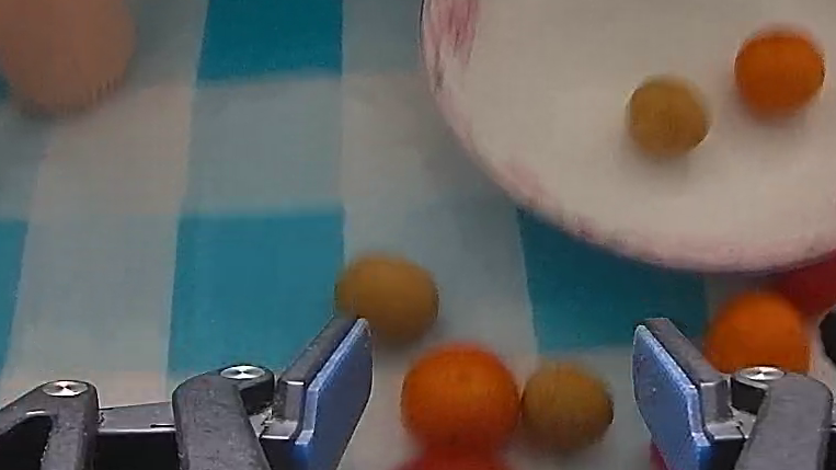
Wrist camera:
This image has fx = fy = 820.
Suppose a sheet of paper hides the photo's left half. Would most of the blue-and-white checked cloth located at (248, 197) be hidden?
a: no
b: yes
b
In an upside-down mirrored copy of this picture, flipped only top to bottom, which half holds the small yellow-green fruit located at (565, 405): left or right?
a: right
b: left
a
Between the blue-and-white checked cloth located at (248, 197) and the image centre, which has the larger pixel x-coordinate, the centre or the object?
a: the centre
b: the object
a
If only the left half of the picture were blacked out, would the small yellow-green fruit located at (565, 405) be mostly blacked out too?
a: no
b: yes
a
